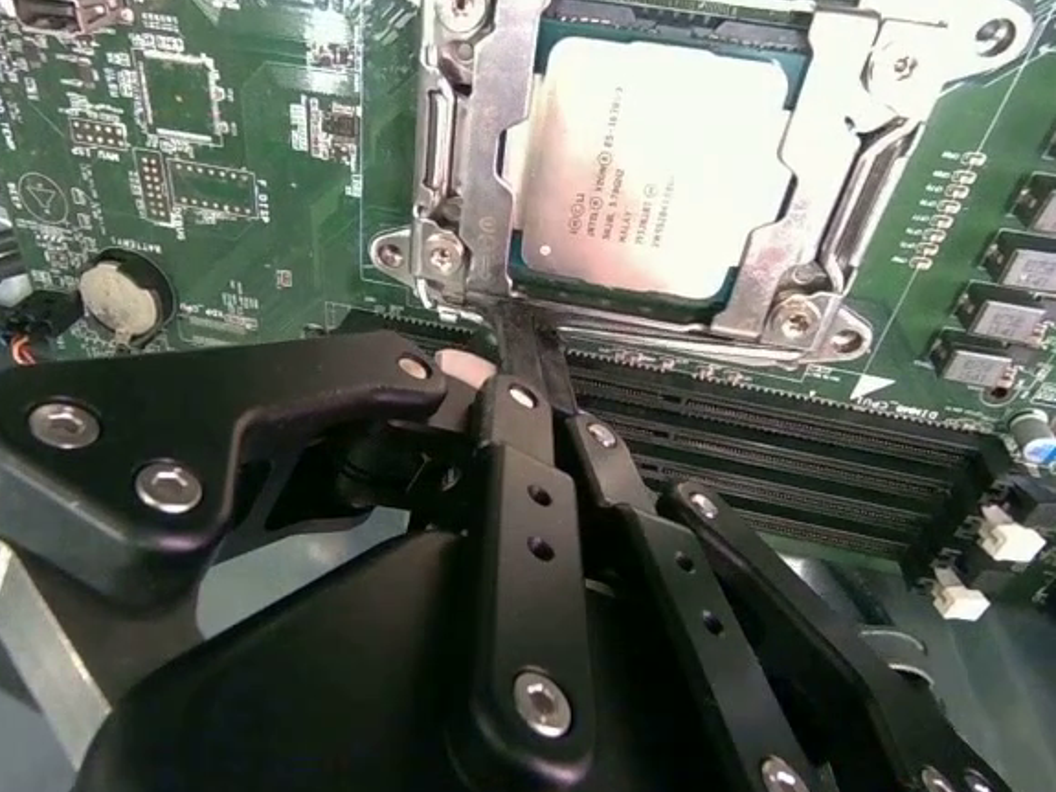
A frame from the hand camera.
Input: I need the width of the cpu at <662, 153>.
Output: 0.046 m.
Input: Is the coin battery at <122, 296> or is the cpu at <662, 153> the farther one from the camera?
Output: The coin battery.
